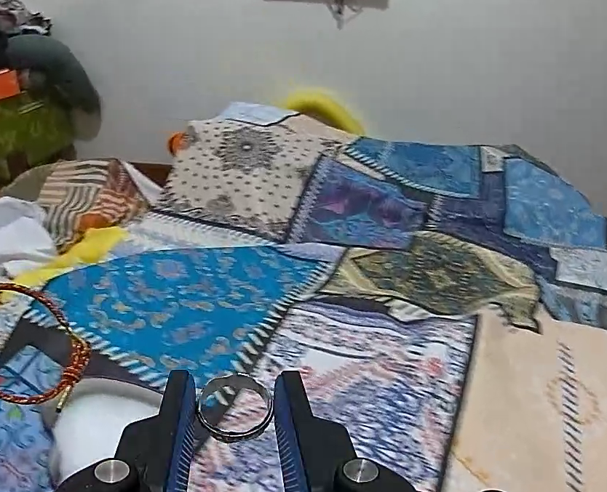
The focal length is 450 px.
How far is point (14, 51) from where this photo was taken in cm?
124.4

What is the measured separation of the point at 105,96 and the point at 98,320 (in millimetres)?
1558

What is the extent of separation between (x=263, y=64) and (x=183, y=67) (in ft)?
0.995

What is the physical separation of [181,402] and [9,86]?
1.606 meters

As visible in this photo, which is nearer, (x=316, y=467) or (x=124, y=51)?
(x=316, y=467)

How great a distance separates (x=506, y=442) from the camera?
0.835 feet

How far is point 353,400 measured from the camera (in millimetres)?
277

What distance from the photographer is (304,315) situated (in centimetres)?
38.9

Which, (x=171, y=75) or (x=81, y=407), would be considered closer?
(x=81, y=407)

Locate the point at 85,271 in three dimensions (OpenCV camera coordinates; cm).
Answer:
(-21.2, 2.3, 40.4)

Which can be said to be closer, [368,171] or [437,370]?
[437,370]

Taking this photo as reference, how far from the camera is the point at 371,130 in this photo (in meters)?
1.508

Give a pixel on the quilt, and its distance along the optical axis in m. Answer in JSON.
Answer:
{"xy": [570, 399], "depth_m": 0.304}

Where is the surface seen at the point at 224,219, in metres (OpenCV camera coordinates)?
(-0.114, -0.038, 0.645)

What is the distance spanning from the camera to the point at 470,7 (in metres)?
1.220

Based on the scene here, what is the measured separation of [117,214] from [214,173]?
0.439 metres

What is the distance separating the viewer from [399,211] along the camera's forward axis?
2.322 ft

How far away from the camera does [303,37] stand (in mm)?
1390
